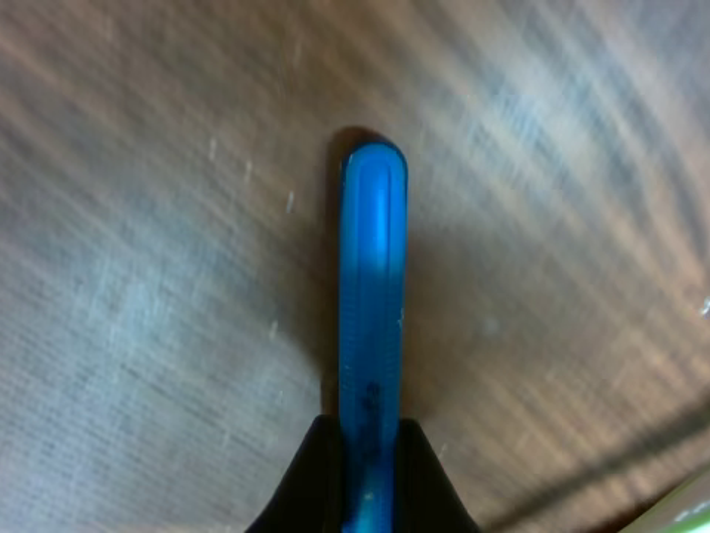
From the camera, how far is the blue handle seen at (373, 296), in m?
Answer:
Approximately 0.081 m.
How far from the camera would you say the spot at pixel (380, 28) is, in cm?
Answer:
Approximately 7.2 cm.
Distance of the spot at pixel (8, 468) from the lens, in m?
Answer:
Approximately 0.105 m.
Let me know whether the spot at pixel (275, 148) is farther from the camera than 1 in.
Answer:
Yes.
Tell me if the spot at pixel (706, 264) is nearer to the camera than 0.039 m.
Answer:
No.
